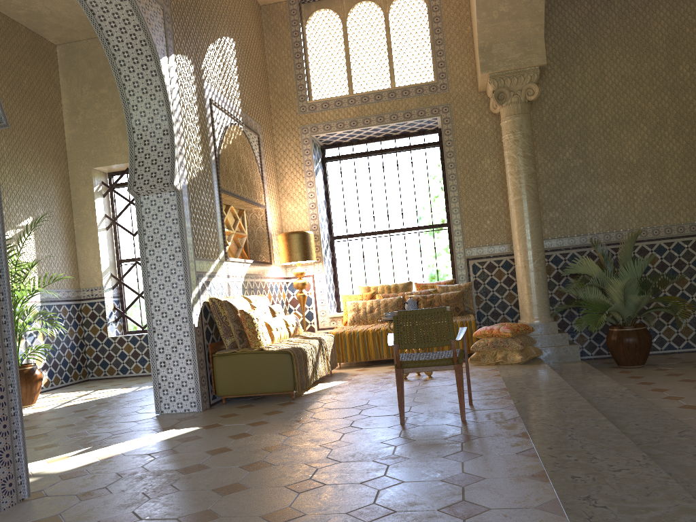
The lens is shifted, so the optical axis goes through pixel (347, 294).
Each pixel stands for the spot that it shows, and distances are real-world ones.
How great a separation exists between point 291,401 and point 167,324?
2.05 m

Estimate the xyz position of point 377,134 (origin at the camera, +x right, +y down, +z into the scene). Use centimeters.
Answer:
(67, -362, 1364)

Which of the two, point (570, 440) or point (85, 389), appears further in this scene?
point (85, 389)

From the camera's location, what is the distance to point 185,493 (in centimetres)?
475

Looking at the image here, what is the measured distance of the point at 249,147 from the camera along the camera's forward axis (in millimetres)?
11624

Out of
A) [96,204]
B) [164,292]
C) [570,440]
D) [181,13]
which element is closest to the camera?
[570,440]

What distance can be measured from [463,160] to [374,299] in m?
3.44

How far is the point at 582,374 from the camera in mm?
9480

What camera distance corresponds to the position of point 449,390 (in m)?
8.17

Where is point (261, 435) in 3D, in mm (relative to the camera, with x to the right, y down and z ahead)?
(-941, 1528, 6535)

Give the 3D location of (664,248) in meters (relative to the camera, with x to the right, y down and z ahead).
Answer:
(6.26, -0.91, 11.91)

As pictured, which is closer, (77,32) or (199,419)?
(199,419)

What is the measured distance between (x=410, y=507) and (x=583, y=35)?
11373mm

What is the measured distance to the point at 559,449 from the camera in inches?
194

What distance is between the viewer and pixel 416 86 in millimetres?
12731

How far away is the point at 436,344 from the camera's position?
6.37m

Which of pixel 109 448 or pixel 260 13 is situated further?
pixel 260 13

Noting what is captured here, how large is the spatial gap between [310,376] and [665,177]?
819cm

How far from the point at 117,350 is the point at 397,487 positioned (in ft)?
37.1

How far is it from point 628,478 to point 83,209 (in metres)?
13.4

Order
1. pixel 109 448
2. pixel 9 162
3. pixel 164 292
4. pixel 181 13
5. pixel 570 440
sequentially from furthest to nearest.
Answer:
pixel 9 162 → pixel 181 13 → pixel 164 292 → pixel 109 448 → pixel 570 440

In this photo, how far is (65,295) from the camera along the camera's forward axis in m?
13.7

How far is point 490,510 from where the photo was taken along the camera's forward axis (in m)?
3.78
